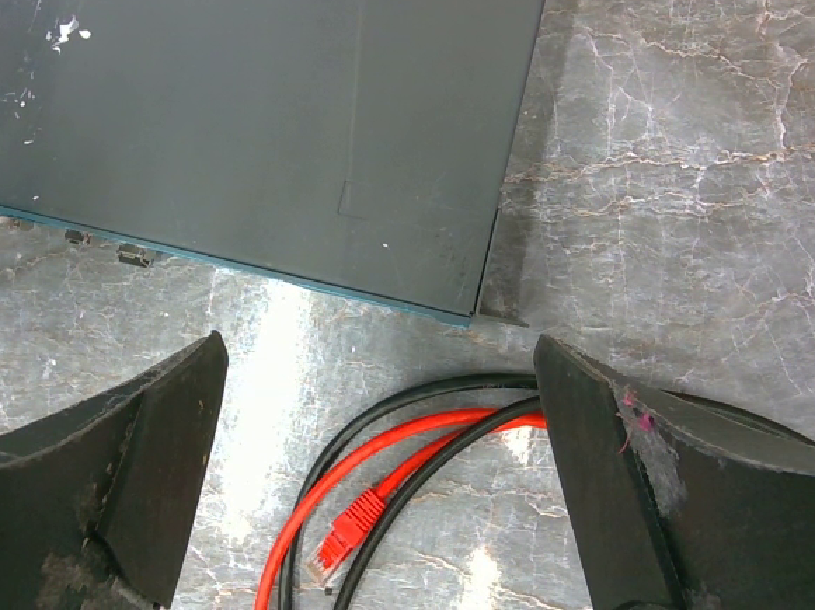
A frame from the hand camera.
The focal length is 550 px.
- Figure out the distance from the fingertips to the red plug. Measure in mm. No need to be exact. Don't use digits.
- One hundred seventeen millimetres.
